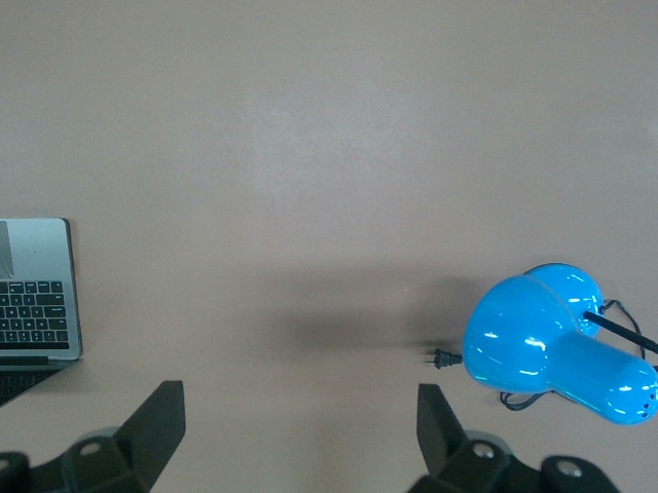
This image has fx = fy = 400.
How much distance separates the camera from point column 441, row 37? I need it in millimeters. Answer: ~528 mm
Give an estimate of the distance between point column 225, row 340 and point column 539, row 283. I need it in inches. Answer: ~16.8 in
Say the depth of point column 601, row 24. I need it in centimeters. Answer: ~52.3 cm
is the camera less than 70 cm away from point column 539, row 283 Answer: yes
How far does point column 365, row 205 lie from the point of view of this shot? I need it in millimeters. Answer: ~559 mm
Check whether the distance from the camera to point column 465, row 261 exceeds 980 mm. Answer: no
